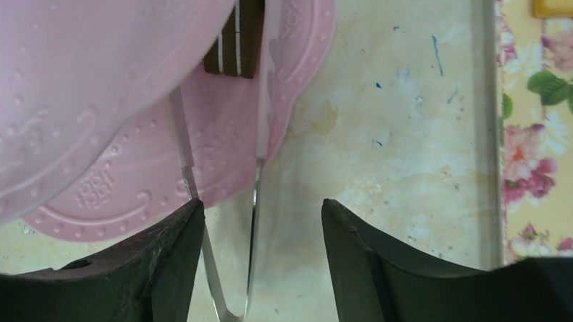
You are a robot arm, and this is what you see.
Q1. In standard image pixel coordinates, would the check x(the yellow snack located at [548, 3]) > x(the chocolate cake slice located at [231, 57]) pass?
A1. yes

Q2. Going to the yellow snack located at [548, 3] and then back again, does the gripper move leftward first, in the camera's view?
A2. no

